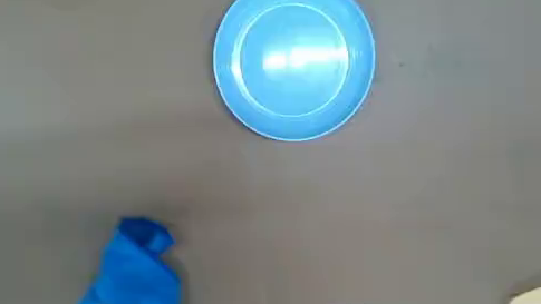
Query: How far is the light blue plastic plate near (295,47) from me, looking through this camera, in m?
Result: Estimated at 0.539 m.
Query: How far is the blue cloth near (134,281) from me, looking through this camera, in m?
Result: Estimated at 0.560 m.
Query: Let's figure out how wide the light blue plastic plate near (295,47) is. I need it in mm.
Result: About 198 mm.
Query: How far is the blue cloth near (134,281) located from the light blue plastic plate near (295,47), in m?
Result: Roughly 0.363 m in a straight line.
